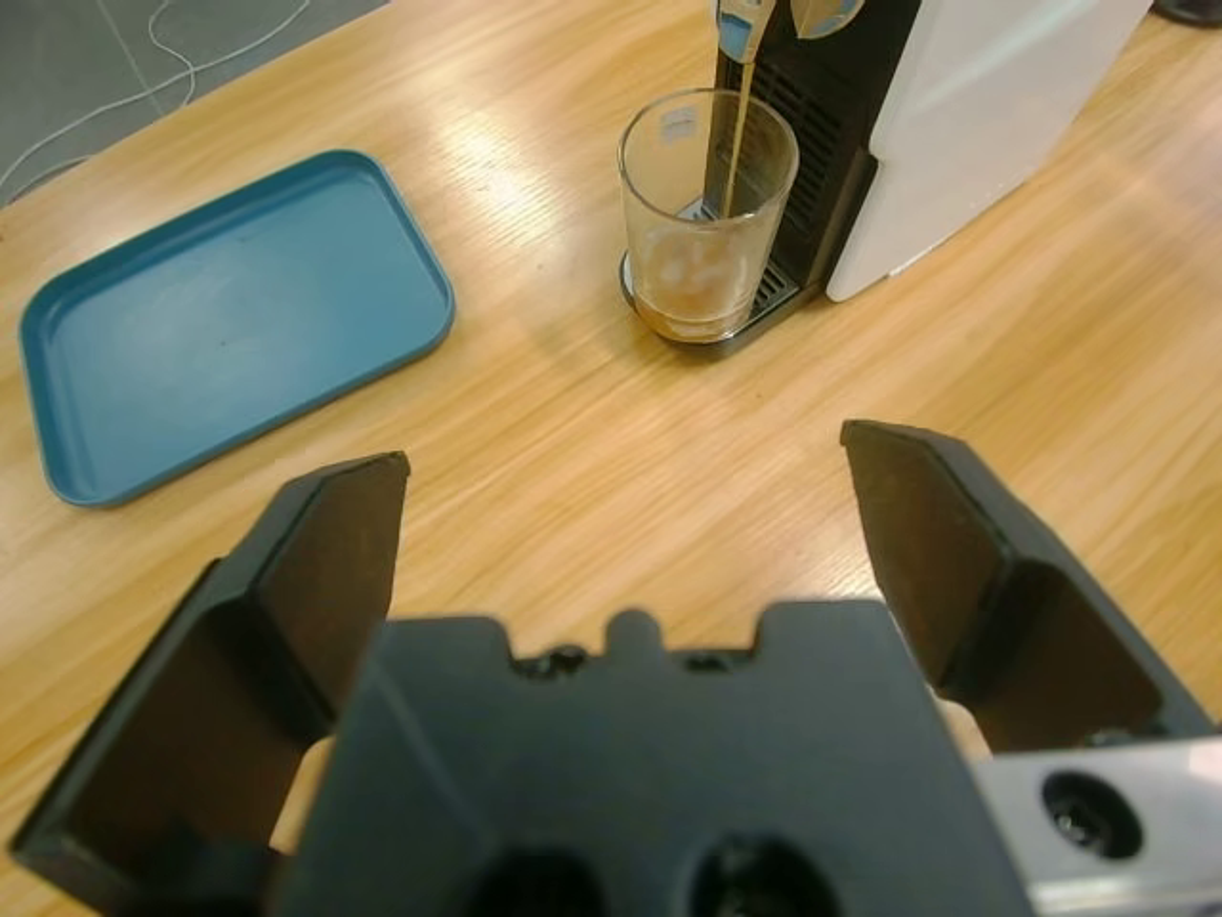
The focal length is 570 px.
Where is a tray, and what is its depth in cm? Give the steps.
Pixel: (291, 291)
Endpoints: (35, 416), (417, 227)
Apparent size = sqrt((417 - 35)**2 + (416 - 227)**2) = 426 px
Actual size ~ 24.0 cm
Depth = focal length * actual size / apparent size = 570 * 24.0 / 426 = 32.1 cm
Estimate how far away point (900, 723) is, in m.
0.05
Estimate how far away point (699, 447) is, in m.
0.30
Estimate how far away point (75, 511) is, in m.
0.30
